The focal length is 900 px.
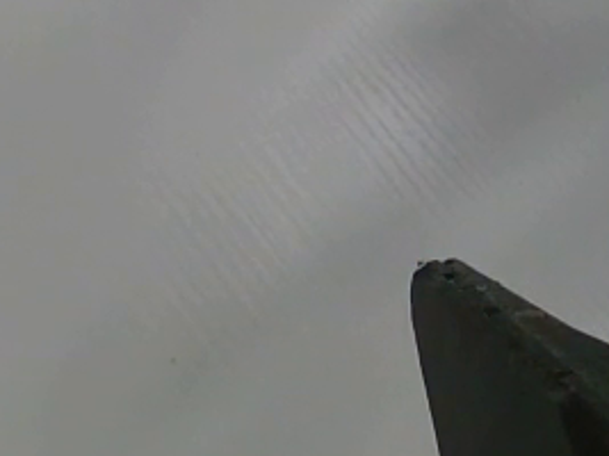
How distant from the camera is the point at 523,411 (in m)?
0.106

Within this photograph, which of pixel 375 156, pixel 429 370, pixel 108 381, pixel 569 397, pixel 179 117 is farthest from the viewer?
pixel 108 381

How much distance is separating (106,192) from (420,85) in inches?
4.60

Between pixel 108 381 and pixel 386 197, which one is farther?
pixel 108 381

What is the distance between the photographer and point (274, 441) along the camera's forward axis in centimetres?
30.4

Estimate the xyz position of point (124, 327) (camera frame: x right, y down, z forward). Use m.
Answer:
(-0.064, 0.035, 0.316)

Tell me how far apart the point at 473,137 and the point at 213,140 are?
0.266 ft

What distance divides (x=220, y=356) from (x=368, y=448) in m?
0.056

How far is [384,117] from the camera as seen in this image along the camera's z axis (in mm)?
256

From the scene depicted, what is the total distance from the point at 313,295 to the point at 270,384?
0.123ft

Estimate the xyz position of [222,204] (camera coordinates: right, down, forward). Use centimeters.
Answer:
(-2.7, -0.8, 28.6)

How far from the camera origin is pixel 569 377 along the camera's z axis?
0.322 ft

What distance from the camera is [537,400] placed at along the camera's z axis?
0.333 feet

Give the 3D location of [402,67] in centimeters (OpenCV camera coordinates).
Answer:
(2.7, -4.5, 25.0)

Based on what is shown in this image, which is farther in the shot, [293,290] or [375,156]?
[293,290]

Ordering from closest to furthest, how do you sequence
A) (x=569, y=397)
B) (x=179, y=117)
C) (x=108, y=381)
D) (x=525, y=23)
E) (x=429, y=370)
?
(x=569, y=397) → (x=429, y=370) → (x=525, y=23) → (x=179, y=117) → (x=108, y=381)

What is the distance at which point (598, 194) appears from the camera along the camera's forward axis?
24.0cm

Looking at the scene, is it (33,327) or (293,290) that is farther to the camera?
(33,327)

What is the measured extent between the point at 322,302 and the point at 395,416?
0.041 metres

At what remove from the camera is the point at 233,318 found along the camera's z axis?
0.972 ft

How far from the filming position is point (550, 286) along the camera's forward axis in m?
0.252

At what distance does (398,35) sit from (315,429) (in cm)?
13.0

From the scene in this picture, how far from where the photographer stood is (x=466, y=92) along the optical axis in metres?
0.245
